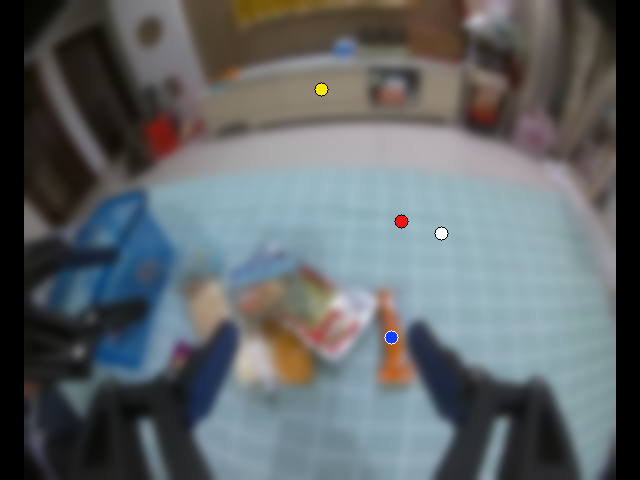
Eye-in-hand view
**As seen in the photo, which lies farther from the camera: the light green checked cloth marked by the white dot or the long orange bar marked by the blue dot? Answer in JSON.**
{"estimate": "light green checked cloth"}

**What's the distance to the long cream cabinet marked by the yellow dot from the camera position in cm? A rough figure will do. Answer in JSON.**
{"estimate_cm": 125}

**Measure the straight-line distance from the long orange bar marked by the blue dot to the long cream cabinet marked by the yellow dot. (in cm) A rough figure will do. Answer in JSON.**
{"estimate_cm": 143}

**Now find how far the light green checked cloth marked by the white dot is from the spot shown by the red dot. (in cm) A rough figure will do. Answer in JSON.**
{"estimate_cm": 6}

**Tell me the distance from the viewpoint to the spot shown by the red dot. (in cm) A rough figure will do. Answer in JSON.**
{"estimate_cm": 33}

